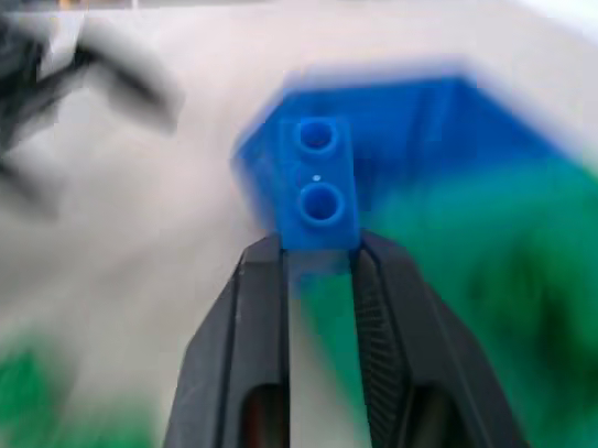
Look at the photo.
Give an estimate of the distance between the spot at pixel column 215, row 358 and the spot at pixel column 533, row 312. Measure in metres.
0.215 metres

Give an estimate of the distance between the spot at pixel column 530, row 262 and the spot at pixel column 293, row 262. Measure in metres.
0.199 metres

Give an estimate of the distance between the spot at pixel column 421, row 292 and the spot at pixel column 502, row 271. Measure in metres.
0.198 metres

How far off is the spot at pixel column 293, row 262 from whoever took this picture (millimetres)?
95 millimetres

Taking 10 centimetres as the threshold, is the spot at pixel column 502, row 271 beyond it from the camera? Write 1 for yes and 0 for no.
1

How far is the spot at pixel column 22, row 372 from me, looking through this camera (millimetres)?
185 millimetres

